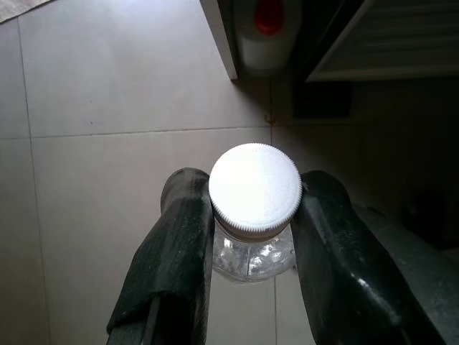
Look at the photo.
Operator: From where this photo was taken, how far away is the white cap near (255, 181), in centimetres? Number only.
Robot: 8.3
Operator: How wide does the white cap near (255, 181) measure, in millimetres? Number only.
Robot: 26
